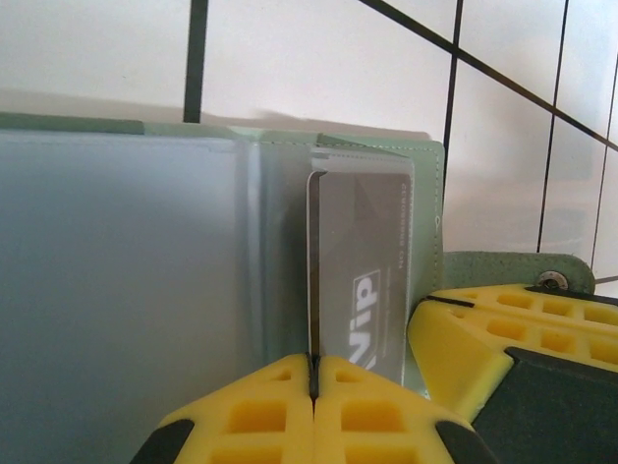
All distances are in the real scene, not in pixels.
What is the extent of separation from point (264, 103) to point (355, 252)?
45mm

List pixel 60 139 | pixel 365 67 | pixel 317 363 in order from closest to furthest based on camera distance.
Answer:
pixel 60 139, pixel 317 363, pixel 365 67

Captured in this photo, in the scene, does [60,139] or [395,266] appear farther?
[395,266]

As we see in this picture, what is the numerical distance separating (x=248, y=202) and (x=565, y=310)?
0.352ft

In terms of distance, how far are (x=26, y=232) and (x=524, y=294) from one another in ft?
0.452

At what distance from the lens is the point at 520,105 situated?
0.601 feet

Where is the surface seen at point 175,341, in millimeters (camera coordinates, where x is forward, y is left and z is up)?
(80, 28, -23)

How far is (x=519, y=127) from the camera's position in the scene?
184 millimetres

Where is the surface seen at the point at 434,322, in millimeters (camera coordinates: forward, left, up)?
(124, -40, -29)

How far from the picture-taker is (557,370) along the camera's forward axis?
0.092 meters

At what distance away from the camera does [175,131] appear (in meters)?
0.083

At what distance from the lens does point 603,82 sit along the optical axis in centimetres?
25.4

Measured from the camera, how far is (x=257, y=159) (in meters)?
0.087

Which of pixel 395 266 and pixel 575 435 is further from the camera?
pixel 395 266

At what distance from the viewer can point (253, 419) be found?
2.86 inches

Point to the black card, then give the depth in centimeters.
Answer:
(365,262), 11.1 centimeters

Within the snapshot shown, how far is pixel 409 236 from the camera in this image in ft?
0.422

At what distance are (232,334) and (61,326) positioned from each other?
34 millimetres
